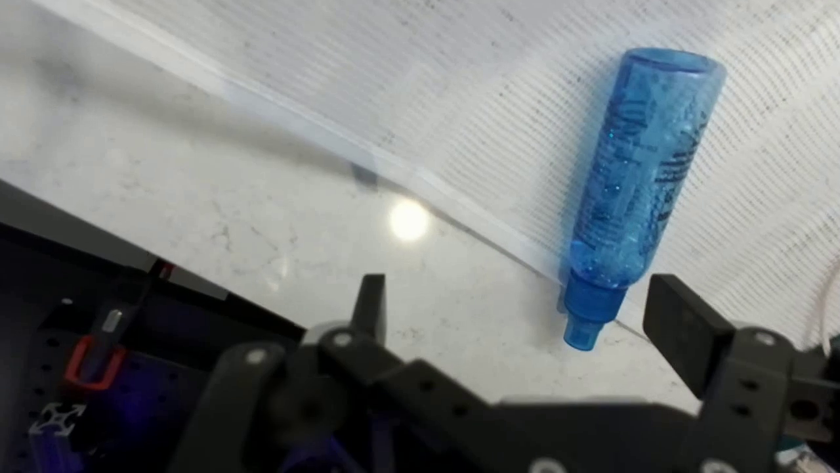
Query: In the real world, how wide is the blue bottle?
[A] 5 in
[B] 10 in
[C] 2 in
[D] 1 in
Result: [D]
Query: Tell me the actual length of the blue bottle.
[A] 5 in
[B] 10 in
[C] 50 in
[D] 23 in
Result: [A]
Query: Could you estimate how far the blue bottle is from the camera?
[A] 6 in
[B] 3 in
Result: [A]
